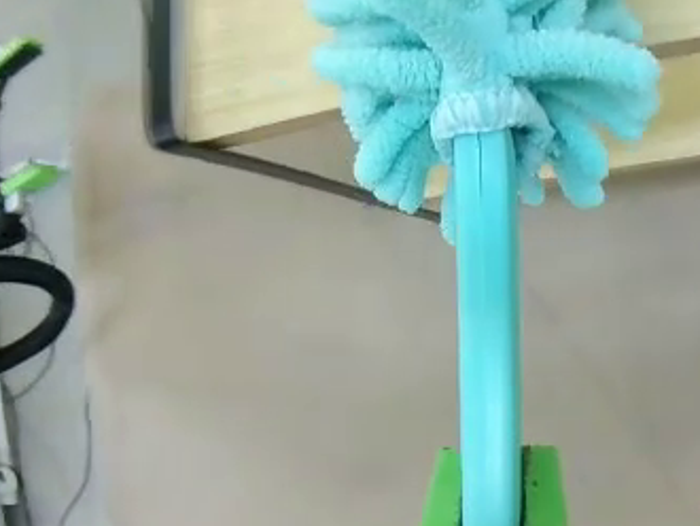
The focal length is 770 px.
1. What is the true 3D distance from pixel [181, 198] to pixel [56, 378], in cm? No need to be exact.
Estimated: 146cm.
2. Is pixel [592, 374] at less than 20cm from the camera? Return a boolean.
false
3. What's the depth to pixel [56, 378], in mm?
Around 1936mm.
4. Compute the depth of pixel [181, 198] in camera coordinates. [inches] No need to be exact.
27in, roughly.
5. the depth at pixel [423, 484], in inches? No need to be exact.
Roughly 23in from the viewpoint.
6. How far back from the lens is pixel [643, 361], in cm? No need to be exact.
About 50cm from the camera.
